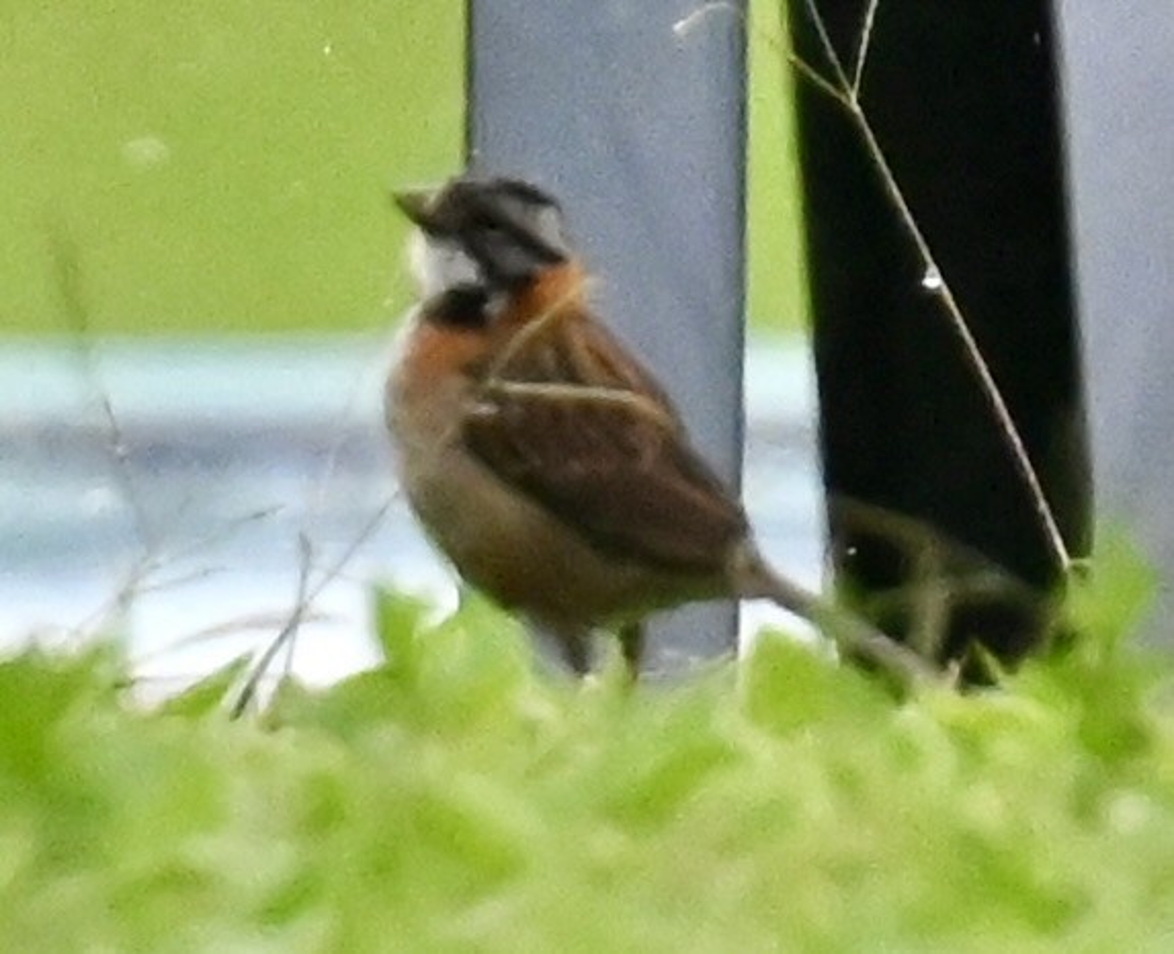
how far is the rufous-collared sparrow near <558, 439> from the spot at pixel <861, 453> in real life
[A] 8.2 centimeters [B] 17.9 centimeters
[A]
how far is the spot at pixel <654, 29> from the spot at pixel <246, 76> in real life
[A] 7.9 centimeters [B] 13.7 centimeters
[A]
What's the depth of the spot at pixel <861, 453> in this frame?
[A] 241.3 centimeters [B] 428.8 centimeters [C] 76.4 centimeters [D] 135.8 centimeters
[C]
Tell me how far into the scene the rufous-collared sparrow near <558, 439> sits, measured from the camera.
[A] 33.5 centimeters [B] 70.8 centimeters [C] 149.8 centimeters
[B]
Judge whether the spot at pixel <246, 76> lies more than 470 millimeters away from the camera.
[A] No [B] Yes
[B]
